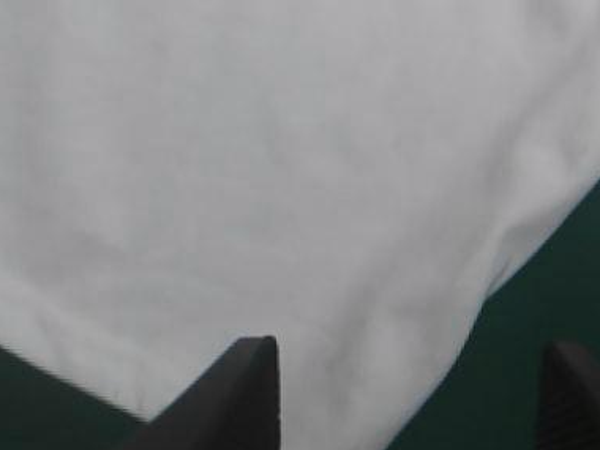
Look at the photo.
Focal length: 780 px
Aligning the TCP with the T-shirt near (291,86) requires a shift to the left.
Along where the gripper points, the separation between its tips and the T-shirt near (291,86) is 12cm.
